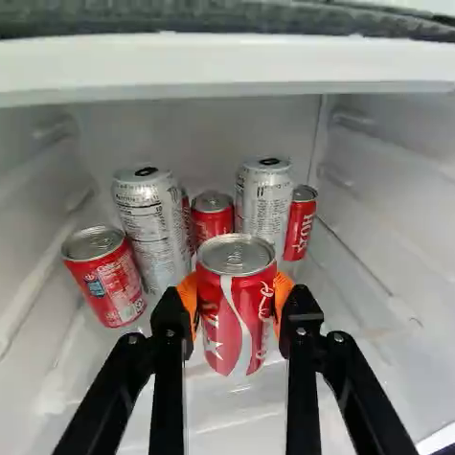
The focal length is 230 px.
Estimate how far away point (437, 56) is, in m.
0.106
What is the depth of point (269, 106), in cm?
34.4
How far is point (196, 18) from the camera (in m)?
0.086
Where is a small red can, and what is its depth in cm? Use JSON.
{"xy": [302, 211], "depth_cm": 29.0}
